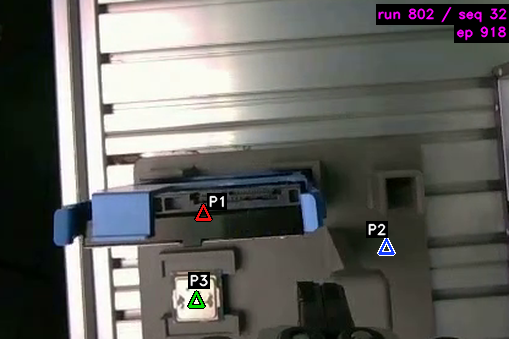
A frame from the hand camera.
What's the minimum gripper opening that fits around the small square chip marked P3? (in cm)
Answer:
3.7 centimetres.
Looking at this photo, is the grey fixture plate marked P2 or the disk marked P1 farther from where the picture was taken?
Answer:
The grey fixture plate.
